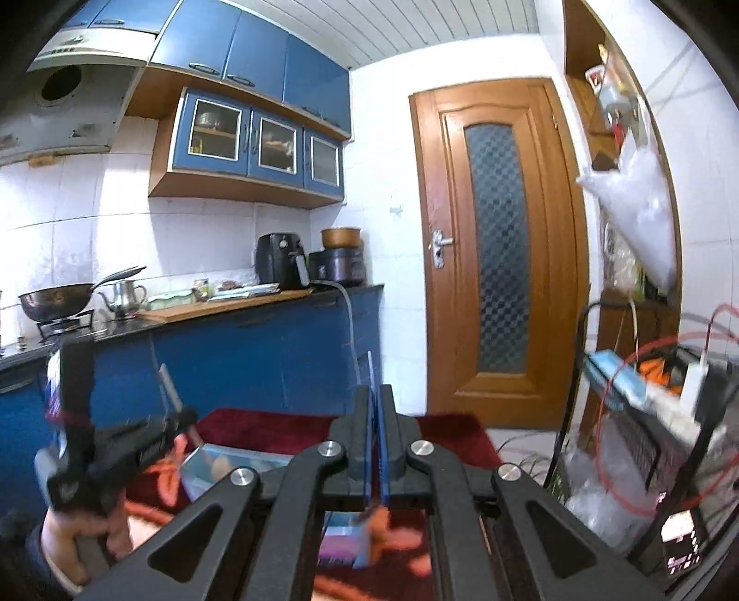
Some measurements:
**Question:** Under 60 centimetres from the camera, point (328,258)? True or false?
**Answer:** false

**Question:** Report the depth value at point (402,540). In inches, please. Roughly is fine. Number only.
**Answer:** 10

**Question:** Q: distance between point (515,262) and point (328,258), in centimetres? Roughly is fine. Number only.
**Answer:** 95

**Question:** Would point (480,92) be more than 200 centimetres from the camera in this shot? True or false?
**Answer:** false

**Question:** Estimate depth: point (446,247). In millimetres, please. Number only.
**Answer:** 1313

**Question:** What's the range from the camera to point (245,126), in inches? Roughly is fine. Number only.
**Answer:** 38

